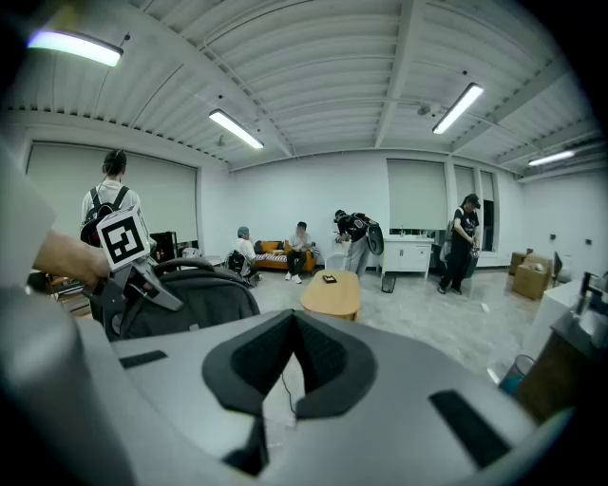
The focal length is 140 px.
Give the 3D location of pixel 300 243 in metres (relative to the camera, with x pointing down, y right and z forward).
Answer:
(0.001, 0.030, 2.850)

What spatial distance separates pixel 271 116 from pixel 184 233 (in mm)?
2810

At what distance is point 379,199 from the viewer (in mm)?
2657

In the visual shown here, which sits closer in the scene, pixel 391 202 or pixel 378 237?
pixel 378 237

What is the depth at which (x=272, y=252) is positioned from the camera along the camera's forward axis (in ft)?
10.056

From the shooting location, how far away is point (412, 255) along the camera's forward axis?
7.265 ft

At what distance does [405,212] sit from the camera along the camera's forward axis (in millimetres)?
2591

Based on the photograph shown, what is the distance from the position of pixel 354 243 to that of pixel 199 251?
3148 mm

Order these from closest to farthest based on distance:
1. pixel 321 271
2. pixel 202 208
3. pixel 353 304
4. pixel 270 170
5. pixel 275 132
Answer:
pixel 353 304
pixel 321 271
pixel 275 132
pixel 202 208
pixel 270 170

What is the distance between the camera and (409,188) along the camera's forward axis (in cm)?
249.7

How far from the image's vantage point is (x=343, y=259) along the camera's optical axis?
8.962 ft

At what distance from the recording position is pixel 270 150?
2893 millimetres

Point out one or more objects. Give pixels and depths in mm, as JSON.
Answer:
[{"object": "backpack", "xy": [215, 301], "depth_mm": 242}]

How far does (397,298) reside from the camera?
168.0 centimetres

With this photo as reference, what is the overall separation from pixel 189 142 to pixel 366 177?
3650 millimetres

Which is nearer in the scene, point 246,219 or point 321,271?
point 321,271

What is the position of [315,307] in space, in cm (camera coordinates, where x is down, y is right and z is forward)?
(46.5, 12.2, 99.1)

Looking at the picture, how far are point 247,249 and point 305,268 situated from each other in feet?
3.583
